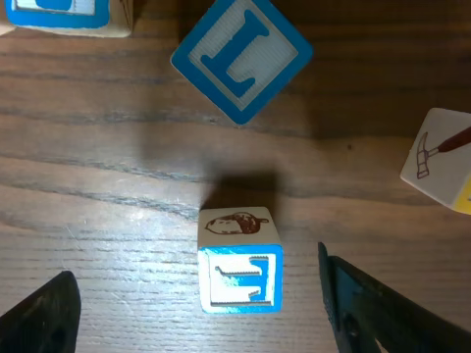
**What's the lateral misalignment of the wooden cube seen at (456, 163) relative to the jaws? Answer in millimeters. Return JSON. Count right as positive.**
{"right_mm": 87}

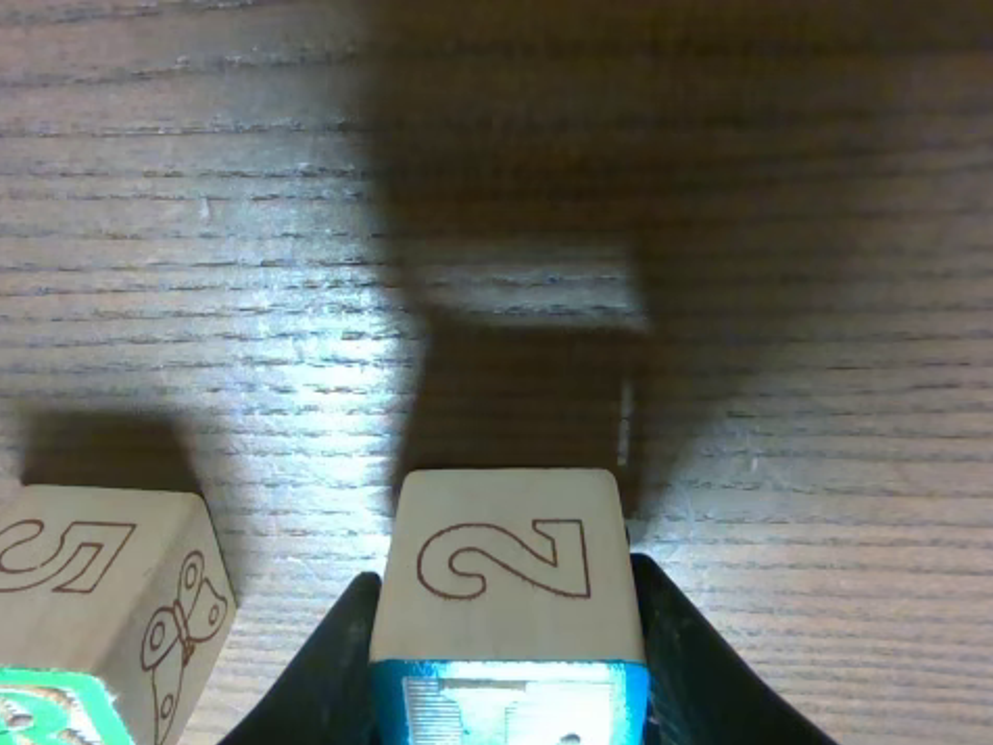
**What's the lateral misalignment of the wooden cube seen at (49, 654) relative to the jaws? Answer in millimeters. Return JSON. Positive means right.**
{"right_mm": -51}

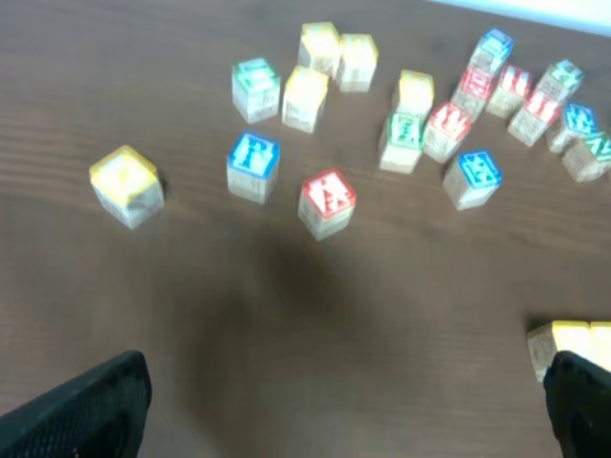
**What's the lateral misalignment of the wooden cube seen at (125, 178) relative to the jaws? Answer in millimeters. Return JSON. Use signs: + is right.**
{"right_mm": -141}

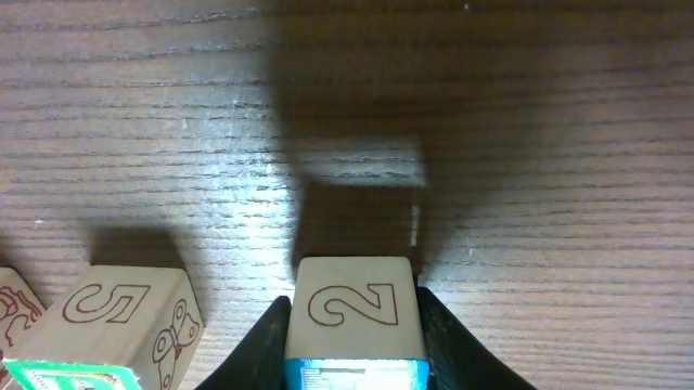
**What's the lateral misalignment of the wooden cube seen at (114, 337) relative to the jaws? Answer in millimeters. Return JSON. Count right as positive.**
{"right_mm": -54}

